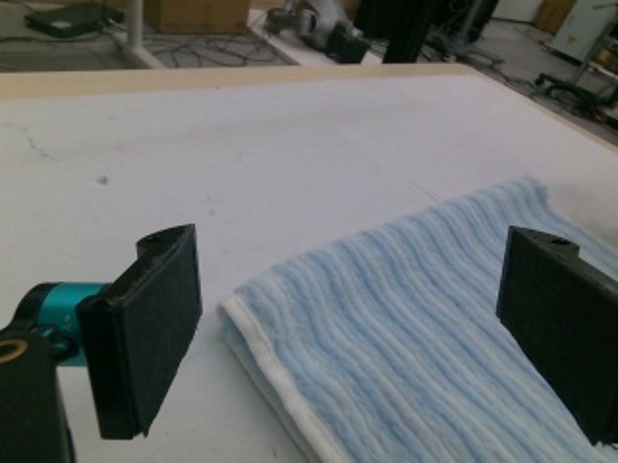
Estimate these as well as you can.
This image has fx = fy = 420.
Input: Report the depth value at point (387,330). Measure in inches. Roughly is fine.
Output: Point (387,330) sits about 8 in away.
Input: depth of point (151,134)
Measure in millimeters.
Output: Looks like 261 mm.
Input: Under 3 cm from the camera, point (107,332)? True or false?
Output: false
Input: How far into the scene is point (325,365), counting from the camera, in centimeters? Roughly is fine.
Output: Roughly 17 cm from the viewpoint.
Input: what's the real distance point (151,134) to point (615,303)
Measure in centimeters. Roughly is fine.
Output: The distance is about 26 cm.
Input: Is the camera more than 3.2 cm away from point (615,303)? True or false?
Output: true
